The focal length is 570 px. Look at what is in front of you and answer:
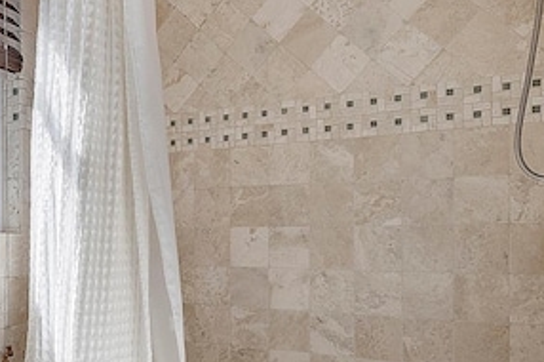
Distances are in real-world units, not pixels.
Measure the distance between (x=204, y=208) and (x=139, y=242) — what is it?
0.74 meters

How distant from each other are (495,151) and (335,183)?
1.55 ft

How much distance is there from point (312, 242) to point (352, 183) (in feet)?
0.77

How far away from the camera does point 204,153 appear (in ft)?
7.03

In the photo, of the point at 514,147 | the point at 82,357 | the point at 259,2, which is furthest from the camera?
the point at 259,2

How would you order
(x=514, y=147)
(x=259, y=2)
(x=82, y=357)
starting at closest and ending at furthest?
1. (x=82, y=357)
2. (x=514, y=147)
3. (x=259, y=2)

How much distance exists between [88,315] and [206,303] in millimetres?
794

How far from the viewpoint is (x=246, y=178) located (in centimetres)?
208

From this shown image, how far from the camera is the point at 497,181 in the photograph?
1.81 m

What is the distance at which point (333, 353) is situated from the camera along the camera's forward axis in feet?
6.26

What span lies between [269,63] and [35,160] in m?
0.91

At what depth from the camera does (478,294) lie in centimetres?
179

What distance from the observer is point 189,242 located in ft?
6.97

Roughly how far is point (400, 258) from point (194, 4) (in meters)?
1.17

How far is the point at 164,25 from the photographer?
2.21m

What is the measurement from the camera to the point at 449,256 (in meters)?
1.82

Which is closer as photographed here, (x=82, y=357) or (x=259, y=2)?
(x=82, y=357)

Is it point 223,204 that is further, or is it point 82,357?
point 223,204

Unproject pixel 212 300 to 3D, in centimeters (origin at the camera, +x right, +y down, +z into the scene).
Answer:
(-23, 44, 208)

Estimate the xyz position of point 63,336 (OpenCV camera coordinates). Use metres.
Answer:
(-0.53, 0.39, 1.37)

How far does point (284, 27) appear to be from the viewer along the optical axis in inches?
81.0

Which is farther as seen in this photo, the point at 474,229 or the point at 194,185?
the point at 194,185

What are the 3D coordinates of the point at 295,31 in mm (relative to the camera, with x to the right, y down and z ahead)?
(66, -499, 2044)
